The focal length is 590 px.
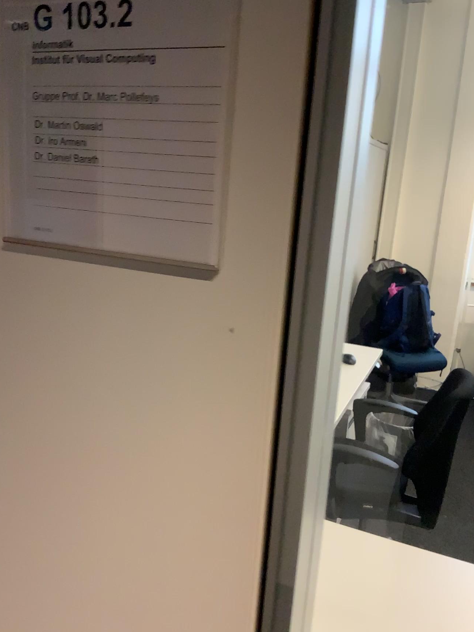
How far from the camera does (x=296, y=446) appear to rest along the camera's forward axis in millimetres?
462

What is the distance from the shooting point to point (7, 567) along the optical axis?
2.01ft

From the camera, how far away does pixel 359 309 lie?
1.96 meters

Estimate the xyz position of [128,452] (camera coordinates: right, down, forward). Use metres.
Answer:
(-0.09, 0.12, 0.52)

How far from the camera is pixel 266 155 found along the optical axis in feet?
1.40

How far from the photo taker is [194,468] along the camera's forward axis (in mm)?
493

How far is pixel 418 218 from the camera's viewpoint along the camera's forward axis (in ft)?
14.9

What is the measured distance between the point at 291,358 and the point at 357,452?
5.72ft

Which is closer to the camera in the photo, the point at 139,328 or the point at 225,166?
the point at 225,166

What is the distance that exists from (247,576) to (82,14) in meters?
0.49

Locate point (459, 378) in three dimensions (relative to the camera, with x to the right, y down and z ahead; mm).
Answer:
(383, 107, 1023)

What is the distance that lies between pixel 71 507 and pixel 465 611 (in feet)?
3.31

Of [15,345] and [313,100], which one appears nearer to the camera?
[313,100]

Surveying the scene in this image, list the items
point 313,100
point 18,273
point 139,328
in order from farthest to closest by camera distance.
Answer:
point 18,273 → point 139,328 → point 313,100

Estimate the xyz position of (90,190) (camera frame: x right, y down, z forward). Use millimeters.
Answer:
(-124, -106, 494)

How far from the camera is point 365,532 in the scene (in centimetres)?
189

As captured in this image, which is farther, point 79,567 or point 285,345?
point 79,567

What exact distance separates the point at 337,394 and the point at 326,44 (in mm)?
741

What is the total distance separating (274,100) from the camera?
0.42 meters

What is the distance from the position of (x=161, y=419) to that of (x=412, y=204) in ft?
14.4

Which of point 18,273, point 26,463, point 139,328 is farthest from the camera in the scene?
point 26,463

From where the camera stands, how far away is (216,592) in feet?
1.68

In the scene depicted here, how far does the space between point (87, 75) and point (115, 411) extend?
0.28 metres
